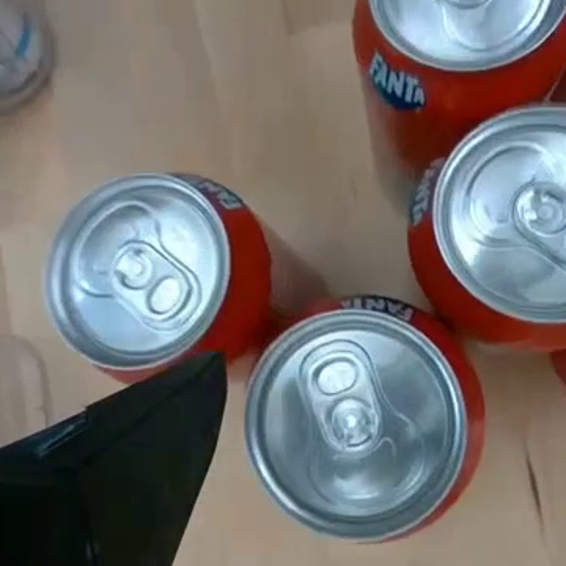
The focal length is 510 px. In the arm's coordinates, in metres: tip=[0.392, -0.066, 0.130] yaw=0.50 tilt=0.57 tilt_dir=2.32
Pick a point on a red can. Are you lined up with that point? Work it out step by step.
Red can: at (176, 282)
Going straight down, the gripper lands at: (387, 379)
Error right in the image ≈ -0.055 m
Error up in the image ≈ 0.025 m
Image right, in the arm's axes = (cos(yaw), sin(yaw)) = (cos(0.50), sin(0.50)) = (0.878, 0.479)
Image up, in the arm's axes = (-sin(yaw), cos(yaw)) = (-0.479, 0.878)
Move = error right * image right + error up * image up = -0.055 * (0.878, 0.479) + 0.025 * (-0.479, 0.878) = (-0.060, -0.004) m
Target = tip + move = (0.392, -0.066) + (-0.060, -0.004) = (0.332, -0.070) m
Length of the move = sqrt((-0.060)^2 + (-0.004)^2) = 0.060 m
Lined up (within 0.02 m)? 0.060 >= 0.02, so no
